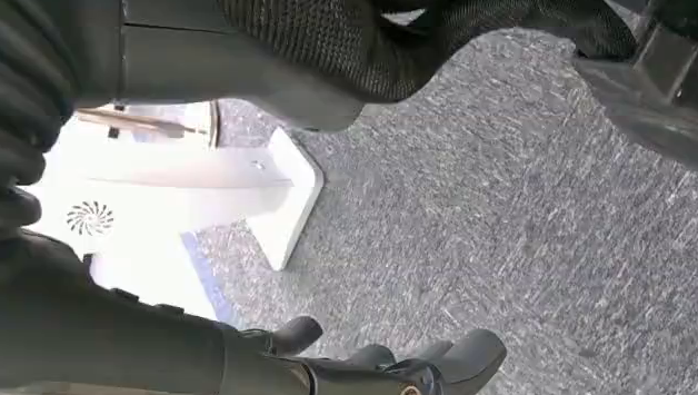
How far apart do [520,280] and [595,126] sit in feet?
0.994

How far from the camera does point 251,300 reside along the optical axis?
177.3cm

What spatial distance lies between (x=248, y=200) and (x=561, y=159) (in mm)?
898

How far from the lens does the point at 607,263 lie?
74.8 cm

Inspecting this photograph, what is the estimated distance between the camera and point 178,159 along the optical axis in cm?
135.1

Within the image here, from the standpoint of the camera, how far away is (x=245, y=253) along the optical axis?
1.848m

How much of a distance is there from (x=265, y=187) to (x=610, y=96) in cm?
134.6

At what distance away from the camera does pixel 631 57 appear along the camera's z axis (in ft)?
0.417

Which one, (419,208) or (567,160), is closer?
(567,160)

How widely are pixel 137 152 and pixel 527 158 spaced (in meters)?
0.968

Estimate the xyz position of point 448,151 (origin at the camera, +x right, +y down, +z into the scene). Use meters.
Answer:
(0.218, -0.098, 1.049)

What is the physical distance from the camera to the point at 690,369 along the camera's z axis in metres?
0.644

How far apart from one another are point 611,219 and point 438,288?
0.406 metres

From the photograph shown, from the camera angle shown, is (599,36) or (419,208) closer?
(599,36)

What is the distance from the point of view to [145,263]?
2475mm

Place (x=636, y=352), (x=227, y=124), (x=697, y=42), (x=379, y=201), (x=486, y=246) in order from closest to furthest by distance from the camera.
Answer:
(x=697, y=42), (x=636, y=352), (x=486, y=246), (x=379, y=201), (x=227, y=124)

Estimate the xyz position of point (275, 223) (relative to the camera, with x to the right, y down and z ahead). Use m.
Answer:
(-0.242, 0.087, 1.602)

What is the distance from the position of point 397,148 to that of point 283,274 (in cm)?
64.7

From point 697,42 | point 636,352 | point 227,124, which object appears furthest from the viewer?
point 227,124

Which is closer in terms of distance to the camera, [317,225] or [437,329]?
[437,329]

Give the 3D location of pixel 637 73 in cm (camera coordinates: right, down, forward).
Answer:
(7.6, -3.3, 12.5)

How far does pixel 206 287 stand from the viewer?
2135 millimetres

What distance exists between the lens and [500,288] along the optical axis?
914 mm
